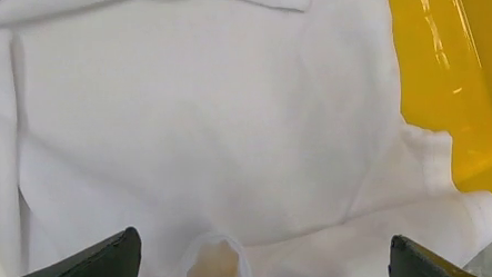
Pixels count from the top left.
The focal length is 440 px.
For the white cloth at 227,125 versus the yellow tray at 490,58 in the camera frame, the vertical direction is down.
Horizontal move in the image needed to bring the yellow tray at 490,58 to the white cloth at 227,125: left.
